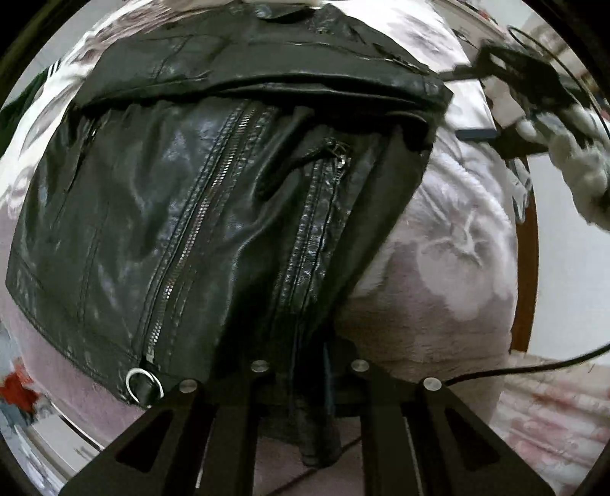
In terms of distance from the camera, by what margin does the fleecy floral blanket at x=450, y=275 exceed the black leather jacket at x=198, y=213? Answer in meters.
0.021 m
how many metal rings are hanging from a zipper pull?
just one
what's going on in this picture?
a black leather jacket is lying partly folded on a soft floral blanket, with a black gripper at the bottom and another gripper, by a gloved hand, at the upper right.
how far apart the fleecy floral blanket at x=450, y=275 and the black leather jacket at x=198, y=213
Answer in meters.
0.174 m
